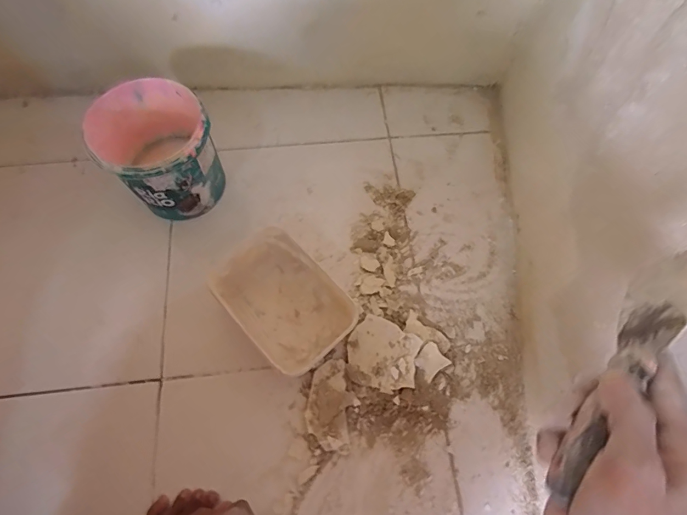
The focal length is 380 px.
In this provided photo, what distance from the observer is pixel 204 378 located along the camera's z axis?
570 millimetres

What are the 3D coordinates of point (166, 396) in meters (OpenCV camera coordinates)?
(-0.258, 0.202, 0.562)

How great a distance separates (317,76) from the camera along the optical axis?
0.75m

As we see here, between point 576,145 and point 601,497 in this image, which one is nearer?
point 601,497

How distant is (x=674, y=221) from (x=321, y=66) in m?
0.62

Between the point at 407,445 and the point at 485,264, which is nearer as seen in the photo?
the point at 407,445

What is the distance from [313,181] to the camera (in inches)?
27.32

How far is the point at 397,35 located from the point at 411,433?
2.160 feet

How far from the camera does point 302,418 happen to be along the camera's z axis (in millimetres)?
547

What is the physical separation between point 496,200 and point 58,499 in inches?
31.61

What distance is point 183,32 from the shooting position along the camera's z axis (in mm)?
657

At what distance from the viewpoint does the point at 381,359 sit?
0.57m

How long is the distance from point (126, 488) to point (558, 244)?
2.220 ft

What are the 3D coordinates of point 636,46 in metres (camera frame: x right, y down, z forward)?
(0.307, -0.221, 0.398)

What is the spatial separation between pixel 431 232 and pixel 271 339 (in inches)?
12.66

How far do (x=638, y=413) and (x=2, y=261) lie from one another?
0.95 meters

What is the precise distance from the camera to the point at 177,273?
0.64m

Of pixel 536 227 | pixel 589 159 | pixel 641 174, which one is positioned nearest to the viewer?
pixel 641 174

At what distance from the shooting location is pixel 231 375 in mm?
570

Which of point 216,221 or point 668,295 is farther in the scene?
point 216,221

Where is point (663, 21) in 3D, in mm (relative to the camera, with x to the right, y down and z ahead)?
(307, -227, 365)

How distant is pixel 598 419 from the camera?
9.45 inches

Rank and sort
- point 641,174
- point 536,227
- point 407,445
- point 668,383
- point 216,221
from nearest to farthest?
point 668,383, point 641,174, point 407,445, point 536,227, point 216,221
